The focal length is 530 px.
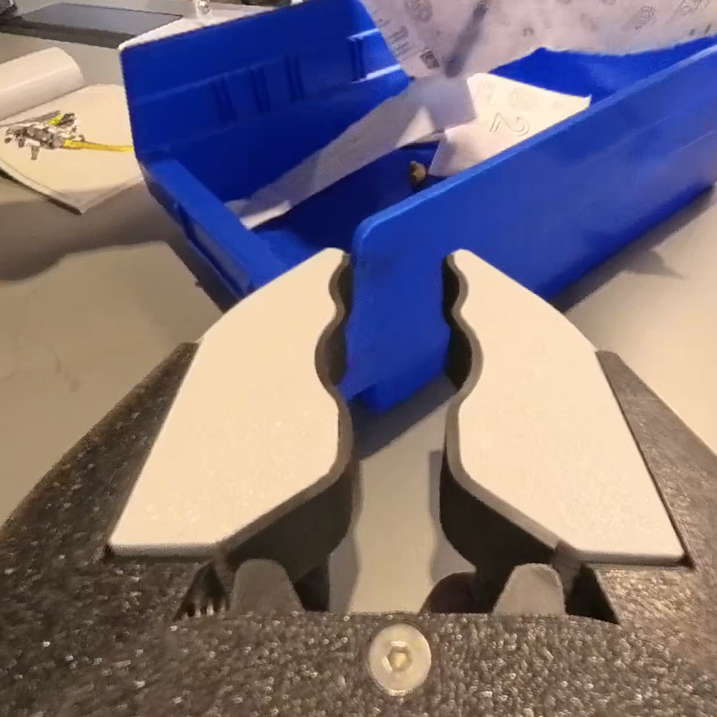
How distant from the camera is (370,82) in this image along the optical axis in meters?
0.331

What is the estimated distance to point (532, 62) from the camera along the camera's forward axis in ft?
1.172

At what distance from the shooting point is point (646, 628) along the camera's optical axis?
5.8cm

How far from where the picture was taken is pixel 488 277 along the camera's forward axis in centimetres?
11.2

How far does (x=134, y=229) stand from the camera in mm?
334

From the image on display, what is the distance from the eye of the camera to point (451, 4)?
256 millimetres

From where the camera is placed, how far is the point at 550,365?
0.090 meters

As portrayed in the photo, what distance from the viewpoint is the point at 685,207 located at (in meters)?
0.286

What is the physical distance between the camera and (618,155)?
194 millimetres

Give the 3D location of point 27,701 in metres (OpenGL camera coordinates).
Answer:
(-0.030, -0.031, -0.057)
